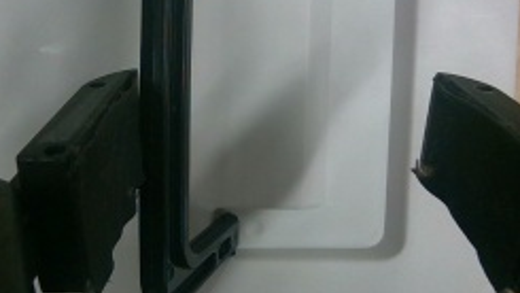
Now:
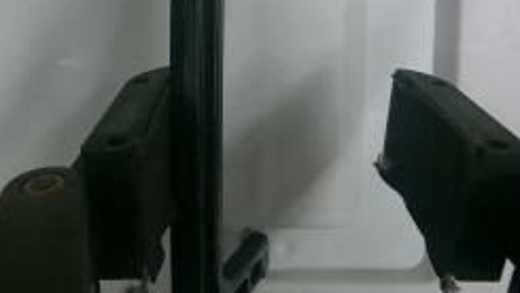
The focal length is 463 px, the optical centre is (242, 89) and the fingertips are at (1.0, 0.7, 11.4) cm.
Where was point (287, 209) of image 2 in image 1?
[257, 192]
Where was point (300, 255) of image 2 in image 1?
[269, 235]
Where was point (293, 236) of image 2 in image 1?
[263, 217]
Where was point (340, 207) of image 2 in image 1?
[307, 189]
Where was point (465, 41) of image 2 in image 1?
[422, 36]
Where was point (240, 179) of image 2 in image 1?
[211, 164]
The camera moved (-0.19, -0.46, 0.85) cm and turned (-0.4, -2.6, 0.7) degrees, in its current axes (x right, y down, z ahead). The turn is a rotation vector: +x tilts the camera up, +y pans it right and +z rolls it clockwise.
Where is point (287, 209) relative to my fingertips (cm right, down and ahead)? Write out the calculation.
Same point in image 1: (257, 192)
Lens distortion: small
With the camera's turn undone = (257, 192) rotated by (0.4, 2.6, -0.7) degrees = (279, 189)
Disparity in y = 189 - 209 = -20 px
Pixels from centre = 189 - 89 = 100 px
Depth = (focal length * move down - pixels from centre * move ahead) / disparity = (463 * (-0.46) - 100 * 0.85) / (-20) = (-212.98 - 85) / (-20) = -297.98 / (-20) = 14.9 cm
Right of the camera = (x - centre x) * depth / focal length = (287 - 242) * 14.9 / 463 = 1.4 cm
Down from the camera = (y - centre y) * depth / focal length = (209 - 89) * 14.9 / 463 = 3.9 cm
From the fingertips = (right, down, depth) - fingertips = (1.4, 3.9, 14.9) - (1.0, 0.7, 11.4) = (0.4, 3.2, 3.5) cm
Between the fingers? no
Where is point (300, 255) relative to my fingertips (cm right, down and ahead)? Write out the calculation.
Same point in image 1: (269, 235)
Lens distortion: small, but the point shifts too little to triangulate reliably
Estimated depth: about 14.1 cm
Right of the camera = (x - centre x) * depth / focal length = (300 - 242) * 14.1 / 463 = 1.8 cm
Down from the camera = (y - centre y) * depth / focal length = (255 - 89) * 14.1 / 463 = 5.1 cm
From the fingertips = (right, down, depth) - fingertips = (1.8, 5.1, 14.1) - (1.0, 0.7, 11.4) = (0.8, 4.4, 2.7) cm
Between the fingers? no
